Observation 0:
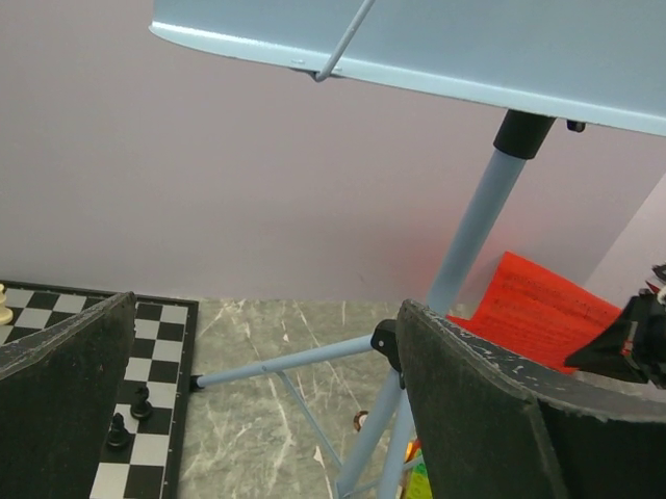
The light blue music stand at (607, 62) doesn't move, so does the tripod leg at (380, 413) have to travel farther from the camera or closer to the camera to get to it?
closer

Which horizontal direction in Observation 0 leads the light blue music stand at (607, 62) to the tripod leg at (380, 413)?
left

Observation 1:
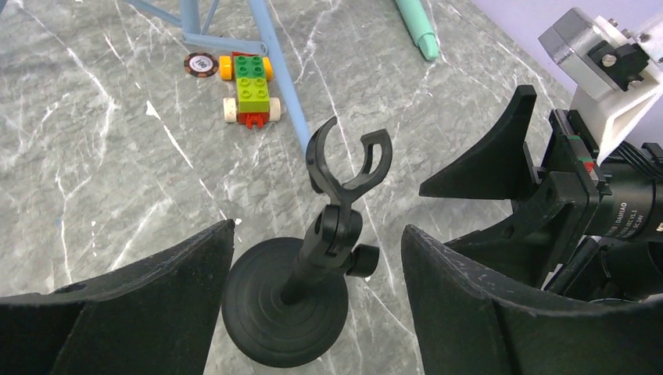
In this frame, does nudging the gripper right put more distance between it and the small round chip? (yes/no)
yes

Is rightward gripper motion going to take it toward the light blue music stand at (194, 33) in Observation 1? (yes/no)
no

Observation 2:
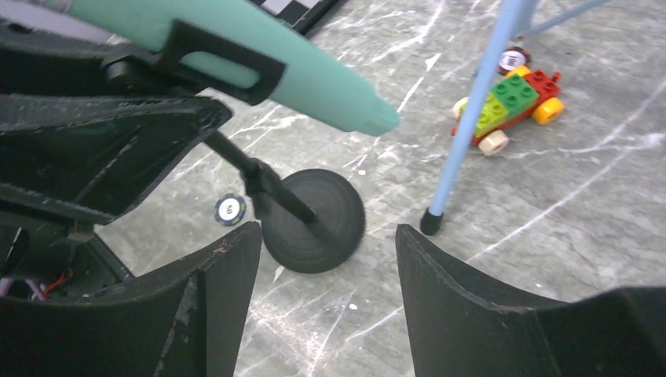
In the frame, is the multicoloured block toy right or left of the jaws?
right

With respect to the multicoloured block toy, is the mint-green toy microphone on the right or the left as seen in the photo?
left

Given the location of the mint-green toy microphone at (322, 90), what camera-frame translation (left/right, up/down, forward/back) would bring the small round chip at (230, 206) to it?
right by 0.123 metres, up by 0.068 metres, back by 0.248 metres

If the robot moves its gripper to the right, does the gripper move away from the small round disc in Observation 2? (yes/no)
yes

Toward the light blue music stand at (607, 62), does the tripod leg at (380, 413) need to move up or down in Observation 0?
up

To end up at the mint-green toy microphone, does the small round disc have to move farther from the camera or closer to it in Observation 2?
closer

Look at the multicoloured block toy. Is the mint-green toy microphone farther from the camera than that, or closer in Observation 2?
closer

